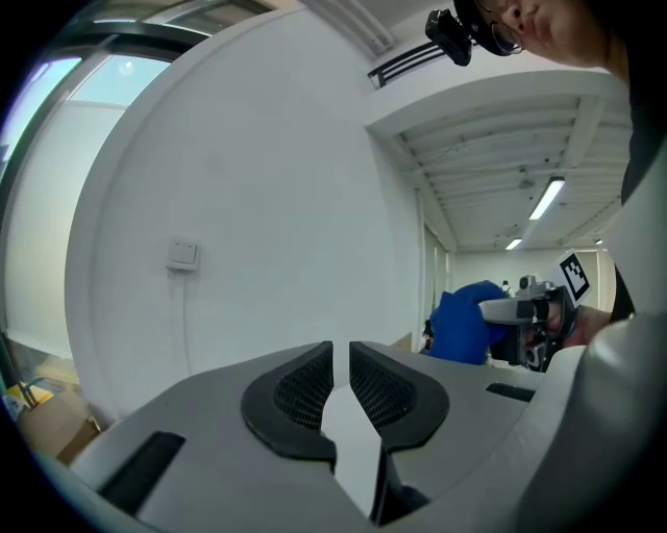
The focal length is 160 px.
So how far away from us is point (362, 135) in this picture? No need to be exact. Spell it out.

Ninety-five centimetres

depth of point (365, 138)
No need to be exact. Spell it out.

Ninety-eight centimetres

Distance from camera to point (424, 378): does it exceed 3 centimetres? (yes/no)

Yes

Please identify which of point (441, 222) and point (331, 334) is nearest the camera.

Point (331, 334)

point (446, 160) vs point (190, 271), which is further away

Point (446, 160)

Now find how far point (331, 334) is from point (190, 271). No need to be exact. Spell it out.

Sixty-two centimetres

